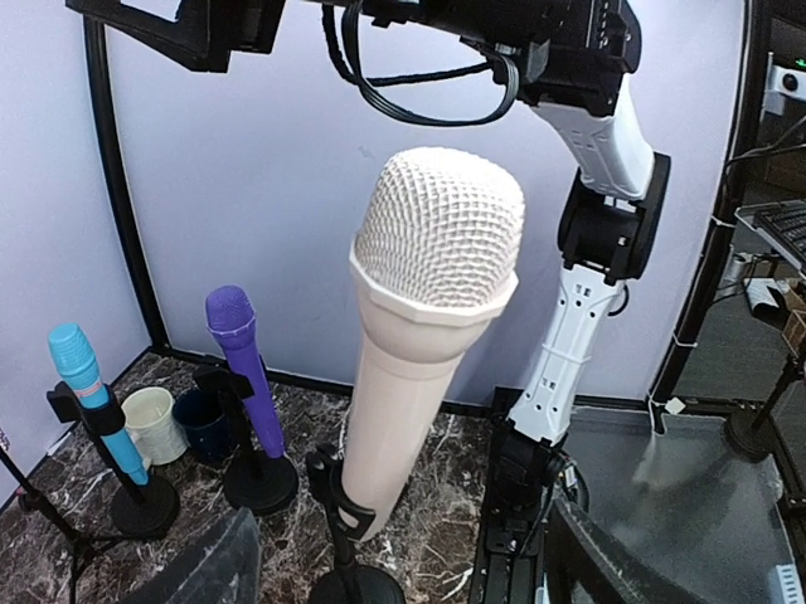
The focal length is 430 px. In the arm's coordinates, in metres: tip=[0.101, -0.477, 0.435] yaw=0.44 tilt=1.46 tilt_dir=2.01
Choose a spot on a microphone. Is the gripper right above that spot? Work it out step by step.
Microphone: at (231, 315)
Spot straight below the gripper: below the image
Error right in the image ≈ -0.155 m
Error up in the image ≈ 0.273 m
Image right, in the arm's axes = (cos(yaw), sin(yaw)) = (cos(0.44), sin(0.44)) = (0.905, 0.426)
Image up, in the arm's axes = (-sin(yaw), cos(yaw)) = (-0.426, 0.905)
Move = error right × image right + error up × image up = -0.155 × (0.905, 0.426) + 0.273 × (-0.426, 0.905) = (-0.257, 0.181) m
Goal = tip + move = (0.101, -0.477) + (-0.257, 0.181) = (-0.156, -0.296) m
Length of the move = √((-0.257)² + 0.181²) = 0.314 m
Lined up (within 0.02 m)? 0.314 ≥ 0.02, so no
